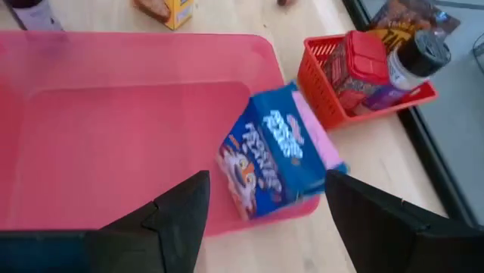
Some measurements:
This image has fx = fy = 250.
Suppose a half-photo thumbnail must include the dark bottle at pixel (32, 14). Which half, right or left, should it show?
A. right
B. left
B.
Pushing the dark bottle at pixel (32, 14) rightward: does that bring it nearer the image centre?
A. yes
B. no
A.
